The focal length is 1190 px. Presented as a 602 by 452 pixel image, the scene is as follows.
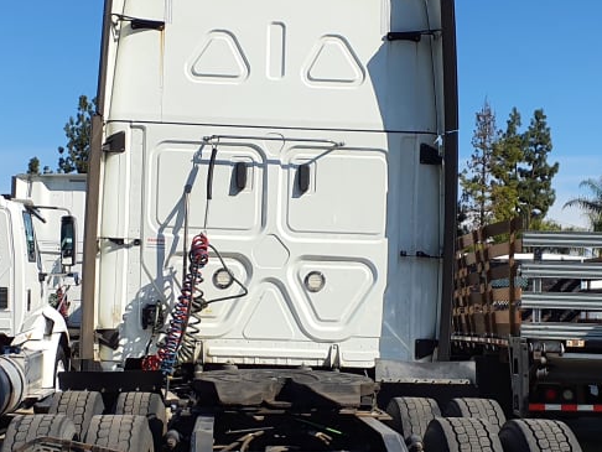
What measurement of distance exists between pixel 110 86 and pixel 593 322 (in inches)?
250

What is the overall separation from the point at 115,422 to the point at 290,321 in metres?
2.91

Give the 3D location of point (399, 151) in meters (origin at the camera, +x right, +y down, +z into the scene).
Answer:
(0.68, -0.51, 8.23)

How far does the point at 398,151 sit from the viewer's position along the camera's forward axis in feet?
27.0

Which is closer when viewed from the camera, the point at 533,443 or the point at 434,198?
the point at 533,443

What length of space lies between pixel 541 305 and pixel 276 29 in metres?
5.20

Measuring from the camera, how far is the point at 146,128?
8.10m

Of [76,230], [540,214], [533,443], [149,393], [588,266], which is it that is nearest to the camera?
[533,443]

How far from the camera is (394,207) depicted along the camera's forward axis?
26.9 ft

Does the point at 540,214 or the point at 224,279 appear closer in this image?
the point at 224,279

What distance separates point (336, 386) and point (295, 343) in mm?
1648

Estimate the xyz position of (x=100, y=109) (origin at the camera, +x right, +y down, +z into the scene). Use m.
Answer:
(-1.34, -0.78, 7.98)

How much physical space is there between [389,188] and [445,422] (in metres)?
2.99

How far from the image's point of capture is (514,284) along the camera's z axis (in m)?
12.7

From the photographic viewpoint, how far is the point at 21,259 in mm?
13211

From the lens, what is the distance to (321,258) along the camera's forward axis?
8142 mm

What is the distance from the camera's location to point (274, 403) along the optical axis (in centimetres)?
637

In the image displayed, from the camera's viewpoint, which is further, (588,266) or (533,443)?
(588,266)

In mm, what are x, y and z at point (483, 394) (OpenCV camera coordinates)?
(2066, 1906, 13390)

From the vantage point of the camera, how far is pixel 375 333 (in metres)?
8.16

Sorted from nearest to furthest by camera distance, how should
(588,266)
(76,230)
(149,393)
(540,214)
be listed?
1. (149,393)
2. (588,266)
3. (76,230)
4. (540,214)

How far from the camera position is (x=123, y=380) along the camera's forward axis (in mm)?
7676

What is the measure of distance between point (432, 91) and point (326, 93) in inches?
29.1
